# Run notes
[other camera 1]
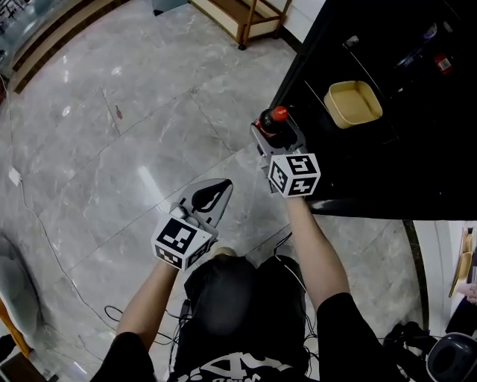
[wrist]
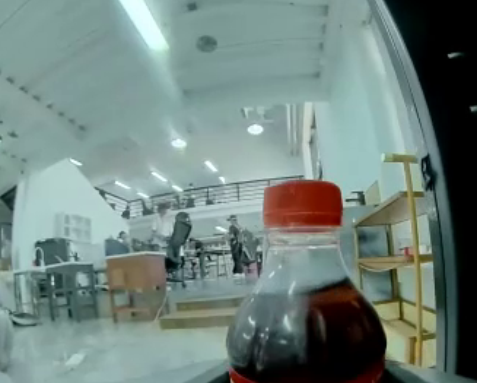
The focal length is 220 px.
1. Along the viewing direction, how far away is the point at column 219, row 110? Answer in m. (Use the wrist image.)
3.26 m
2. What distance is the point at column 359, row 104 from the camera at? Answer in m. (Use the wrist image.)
1.68 m
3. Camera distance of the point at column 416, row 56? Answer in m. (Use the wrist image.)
0.16 m
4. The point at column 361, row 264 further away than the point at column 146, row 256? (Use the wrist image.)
No
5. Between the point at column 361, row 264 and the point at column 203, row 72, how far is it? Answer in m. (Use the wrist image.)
2.95 m
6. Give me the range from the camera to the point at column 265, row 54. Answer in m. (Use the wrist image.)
2.68 m
